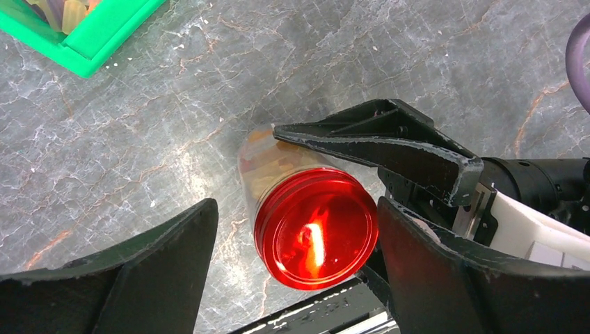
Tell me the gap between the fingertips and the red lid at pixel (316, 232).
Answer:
0.7 inches.
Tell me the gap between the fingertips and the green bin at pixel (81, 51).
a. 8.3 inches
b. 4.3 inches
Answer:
a. 8.3 inches
